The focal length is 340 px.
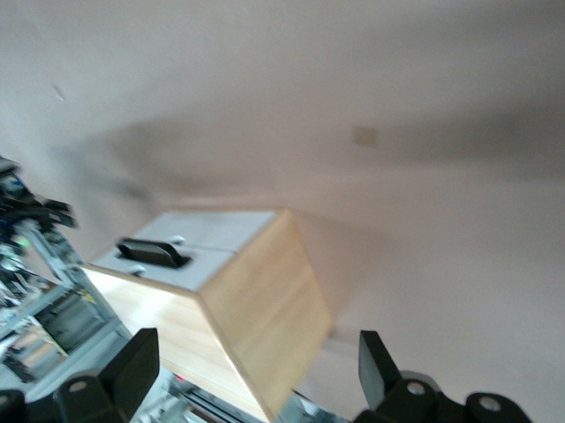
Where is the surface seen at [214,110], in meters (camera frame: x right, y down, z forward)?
(-0.105, -0.153, 0.509)

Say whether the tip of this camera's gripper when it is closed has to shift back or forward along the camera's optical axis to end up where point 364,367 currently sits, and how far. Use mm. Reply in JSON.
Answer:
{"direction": "back", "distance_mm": 23}

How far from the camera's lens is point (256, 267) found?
482 millimetres

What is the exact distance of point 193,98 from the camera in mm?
519

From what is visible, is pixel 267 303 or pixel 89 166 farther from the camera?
pixel 89 166

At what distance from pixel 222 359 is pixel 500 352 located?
1.236ft

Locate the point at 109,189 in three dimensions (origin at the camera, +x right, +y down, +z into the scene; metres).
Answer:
(-0.460, -0.061, 0.889)

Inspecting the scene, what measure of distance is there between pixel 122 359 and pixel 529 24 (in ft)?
1.149

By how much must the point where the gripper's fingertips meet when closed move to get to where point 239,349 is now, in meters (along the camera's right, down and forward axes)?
(-0.049, 0.123, 0.291)

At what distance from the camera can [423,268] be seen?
455mm

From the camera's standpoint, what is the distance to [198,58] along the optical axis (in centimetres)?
47.1

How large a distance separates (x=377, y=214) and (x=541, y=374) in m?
0.298

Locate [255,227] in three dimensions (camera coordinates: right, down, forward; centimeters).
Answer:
(-4.4, 2.2, 51.3)

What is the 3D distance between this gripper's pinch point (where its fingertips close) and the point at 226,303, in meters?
0.286

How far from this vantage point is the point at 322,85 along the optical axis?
1.278 feet

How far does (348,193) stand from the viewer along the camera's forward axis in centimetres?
45.6

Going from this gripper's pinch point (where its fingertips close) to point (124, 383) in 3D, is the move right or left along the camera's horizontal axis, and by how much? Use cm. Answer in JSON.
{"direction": "left", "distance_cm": 4.5}

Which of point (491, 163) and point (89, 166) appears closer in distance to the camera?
point (491, 163)

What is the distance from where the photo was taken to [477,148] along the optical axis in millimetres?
335

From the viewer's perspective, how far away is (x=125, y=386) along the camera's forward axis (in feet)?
0.388

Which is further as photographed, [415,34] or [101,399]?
[415,34]

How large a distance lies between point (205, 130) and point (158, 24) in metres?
0.160

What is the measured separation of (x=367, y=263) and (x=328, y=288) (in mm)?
112

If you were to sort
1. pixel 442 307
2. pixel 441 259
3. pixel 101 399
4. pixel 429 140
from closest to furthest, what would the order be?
1. pixel 101 399
2. pixel 429 140
3. pixel 441 259
4. pixel 442 307

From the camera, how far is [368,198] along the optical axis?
44.3 centimetres

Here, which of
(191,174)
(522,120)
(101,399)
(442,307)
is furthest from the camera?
(191,174)

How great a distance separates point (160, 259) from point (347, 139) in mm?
314
